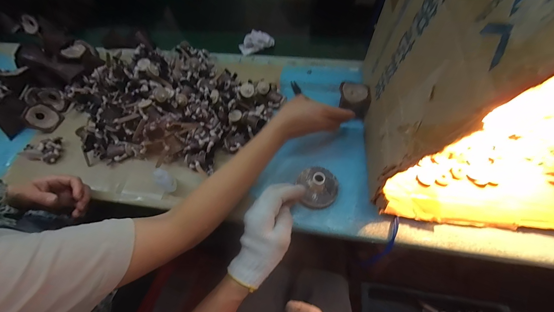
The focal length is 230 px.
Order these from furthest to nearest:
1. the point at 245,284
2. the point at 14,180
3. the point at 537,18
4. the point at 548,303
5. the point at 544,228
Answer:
the point at 548,303
the point at 14,180
the point at 544,228
the point at 245,284
the point at 537,18

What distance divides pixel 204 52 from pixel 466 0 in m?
0.561

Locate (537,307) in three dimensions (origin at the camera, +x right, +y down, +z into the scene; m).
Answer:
(0.698, 0.405, 0.628)

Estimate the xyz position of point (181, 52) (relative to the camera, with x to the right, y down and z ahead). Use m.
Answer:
(-0.257, -0.279, 0.633)

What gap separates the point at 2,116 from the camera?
0.534 m

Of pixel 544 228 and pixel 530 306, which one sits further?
pixel 530 306

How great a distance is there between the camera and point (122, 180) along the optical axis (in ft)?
1.615

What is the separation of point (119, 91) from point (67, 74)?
164 mm

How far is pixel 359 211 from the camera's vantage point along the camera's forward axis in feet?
1.375

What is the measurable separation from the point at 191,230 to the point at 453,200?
0.431 meters

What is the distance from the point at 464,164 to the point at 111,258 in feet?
1.855

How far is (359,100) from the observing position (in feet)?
1.531

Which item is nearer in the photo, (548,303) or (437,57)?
(437,57)

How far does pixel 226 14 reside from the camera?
0.914 m

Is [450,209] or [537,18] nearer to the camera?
[537,18]

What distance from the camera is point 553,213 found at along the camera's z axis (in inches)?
15.06

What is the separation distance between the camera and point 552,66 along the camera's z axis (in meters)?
0.150

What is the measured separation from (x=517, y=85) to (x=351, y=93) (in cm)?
31.3

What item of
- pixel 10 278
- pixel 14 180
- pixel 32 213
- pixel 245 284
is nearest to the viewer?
pixel 10 278

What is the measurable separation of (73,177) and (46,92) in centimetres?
27.9

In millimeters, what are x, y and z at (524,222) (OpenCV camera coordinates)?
(403, 108, 382)

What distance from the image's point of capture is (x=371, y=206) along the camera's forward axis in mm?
421

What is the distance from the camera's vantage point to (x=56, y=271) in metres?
0.245
